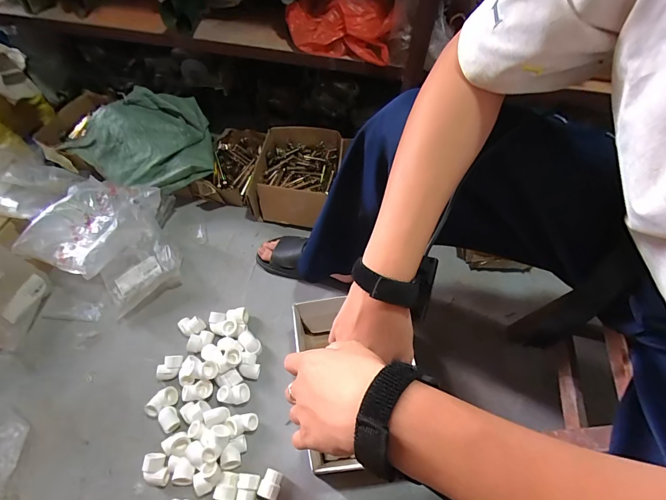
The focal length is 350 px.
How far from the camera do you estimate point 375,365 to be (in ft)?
0.780

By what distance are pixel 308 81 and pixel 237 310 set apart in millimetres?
611

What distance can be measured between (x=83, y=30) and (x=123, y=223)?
21.23 inches

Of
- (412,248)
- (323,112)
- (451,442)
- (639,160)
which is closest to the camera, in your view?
(451,442)

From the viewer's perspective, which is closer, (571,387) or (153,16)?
(571,387)

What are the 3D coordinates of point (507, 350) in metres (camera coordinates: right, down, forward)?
(0.371, 0.214, 0.747)

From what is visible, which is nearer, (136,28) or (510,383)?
(510,383)

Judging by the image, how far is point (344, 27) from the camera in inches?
30.40

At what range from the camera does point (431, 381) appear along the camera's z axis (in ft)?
0.740

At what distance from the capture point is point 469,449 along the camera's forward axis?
19.0 cm

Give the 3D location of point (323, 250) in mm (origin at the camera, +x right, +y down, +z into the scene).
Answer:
(-17, 0, 631)

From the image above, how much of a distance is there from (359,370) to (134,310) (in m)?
0.694

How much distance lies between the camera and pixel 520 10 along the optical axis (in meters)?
0.262

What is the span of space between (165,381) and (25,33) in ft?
3.207

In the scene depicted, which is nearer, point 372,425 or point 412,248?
point 372,425

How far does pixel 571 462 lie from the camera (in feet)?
0.598

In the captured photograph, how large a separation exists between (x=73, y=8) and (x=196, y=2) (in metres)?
0.317

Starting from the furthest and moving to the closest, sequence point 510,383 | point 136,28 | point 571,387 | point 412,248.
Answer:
point 136,28 > point 510,383 > point 571,387 > point 412,248

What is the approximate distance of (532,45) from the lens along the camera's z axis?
10.39 inches

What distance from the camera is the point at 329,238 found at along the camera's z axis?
2.018 feet

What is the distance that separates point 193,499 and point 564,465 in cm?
60.8

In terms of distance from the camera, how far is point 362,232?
0.624 meters

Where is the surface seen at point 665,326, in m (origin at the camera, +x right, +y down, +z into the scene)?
(0.323, 0.074, 0.343)
